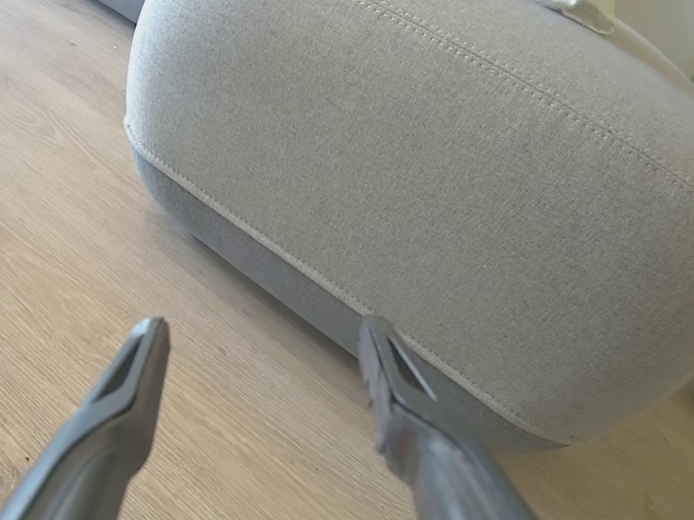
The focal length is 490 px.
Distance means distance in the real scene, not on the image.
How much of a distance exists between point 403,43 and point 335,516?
1.258 feet

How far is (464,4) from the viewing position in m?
0.37

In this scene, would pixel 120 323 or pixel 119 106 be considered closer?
pixel 120 323

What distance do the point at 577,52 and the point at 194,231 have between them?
38.4cm

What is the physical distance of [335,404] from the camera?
1.640ft

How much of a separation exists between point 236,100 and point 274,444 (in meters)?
0.31

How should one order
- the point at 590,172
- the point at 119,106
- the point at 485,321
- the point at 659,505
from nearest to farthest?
the point at 590,172 → the point at 485,321 → the point at 659,505 → the point at 119,106

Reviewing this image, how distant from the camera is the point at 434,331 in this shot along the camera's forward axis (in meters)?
0.42

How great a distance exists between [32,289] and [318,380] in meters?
0.30

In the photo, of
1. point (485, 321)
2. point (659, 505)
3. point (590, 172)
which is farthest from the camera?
point (659, 505)

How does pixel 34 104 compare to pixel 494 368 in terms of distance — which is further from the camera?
pixel 34 104

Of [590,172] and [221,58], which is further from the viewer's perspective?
[221,58]

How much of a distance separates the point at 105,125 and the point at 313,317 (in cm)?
44.9

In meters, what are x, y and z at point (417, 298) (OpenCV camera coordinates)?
(0.057, 0.033, 0.414)

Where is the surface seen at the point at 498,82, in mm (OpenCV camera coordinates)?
(101, -121, 347)

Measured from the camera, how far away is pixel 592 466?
604mm

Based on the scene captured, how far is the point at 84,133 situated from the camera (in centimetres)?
64.1

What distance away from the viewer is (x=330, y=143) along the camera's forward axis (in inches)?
15.38

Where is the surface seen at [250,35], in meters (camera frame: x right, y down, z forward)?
(-0.077, -0.179, 0.383)

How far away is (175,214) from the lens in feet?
1.70

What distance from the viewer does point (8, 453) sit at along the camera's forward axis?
325mm

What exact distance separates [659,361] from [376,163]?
25.2cm

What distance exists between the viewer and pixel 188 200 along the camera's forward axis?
48.4 cm
